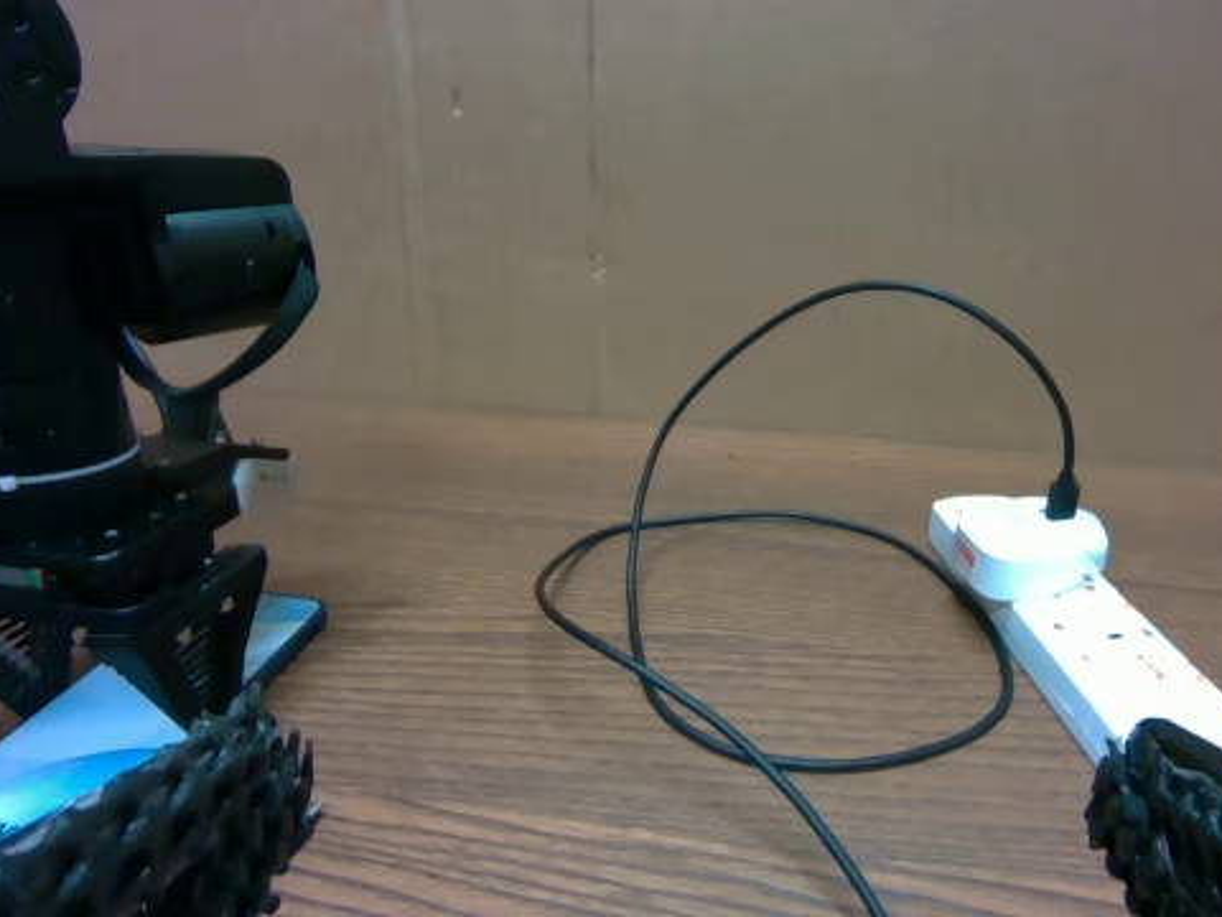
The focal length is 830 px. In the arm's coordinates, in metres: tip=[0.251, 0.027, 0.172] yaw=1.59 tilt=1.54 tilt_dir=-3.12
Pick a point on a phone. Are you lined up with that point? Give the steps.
Phone: at (67, 750)
Where the gripper would land if it went straight down: below the image
Offset right in the image ~ -0.246 m
Offset up in the image ~ 0.160 m
Image right, in the arm's axes = (cos(yaw), sin(yaw)) = (cos(1.59), sin(1.59)) = (-0.019, 1.000)
Image up, in the arm's axes = (-sin(yaw), cos(yaw)) = (-1.000, -0.019)
Move = offset right * image right + offset up * image up = -0.246 * (-0.019, 1.000) + 0.160 * (-1.000, -0.019) = (-0.155, -0.249) m
Target = tip + move = (0.251, 0.027) + (-0.155, -0.249) = (0.096, -0.222) m
Length of the move = sqrt((-0.155)**2 + (-0.249)**2) = 0.293 m
Lined up (within 0.02 m)? 0.293 >= 0.02, so no
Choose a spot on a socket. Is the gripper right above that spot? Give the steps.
Socket: at (1111, 648)
Where the gripper would land if it went straight down: below the image
Offset right in the image ~ 0.176 m
Offset up in the image ~ 0.221 m
Image right, in the arm's axes = (cos(yaw), sin(yaw)) = (cos(1.59), sin(1.59)) = (-0.019, 1.000)
Image up, in the arm's axes = (-sin(yaw), cos(yaw)) = (-1.000, -0.019)
Move = offset right * image right + offset up * image up = 0.176 * (-0.019, 1.000) + 0.221 * (-1.000, -0.019) = (-0.224, 0.172) m
Target = tip + move = (0.251, 0.027) + (-0.224, 0.172) = (0.027, 0.199) m
Length of the move = sqrt((-0.224)**2 + 0.172**2) = 0.282 m
Lined up (within 0.02 m)? 0.282 >= 0.02, so no
